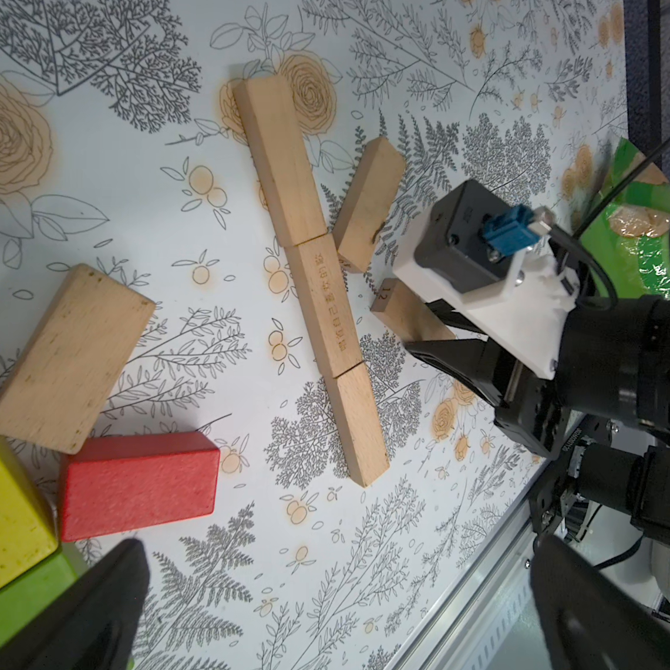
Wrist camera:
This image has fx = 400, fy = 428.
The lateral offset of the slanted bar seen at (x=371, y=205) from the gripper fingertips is 2.4 centimeters to the right.
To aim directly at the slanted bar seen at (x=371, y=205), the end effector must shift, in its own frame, up.
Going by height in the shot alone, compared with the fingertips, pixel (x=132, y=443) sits higher.
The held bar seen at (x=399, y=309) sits 18.6 centimeters from the gripper's fingertips.
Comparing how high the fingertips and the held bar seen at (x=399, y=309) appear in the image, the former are lower.
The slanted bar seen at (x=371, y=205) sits 23.9 centimeters from the camera.
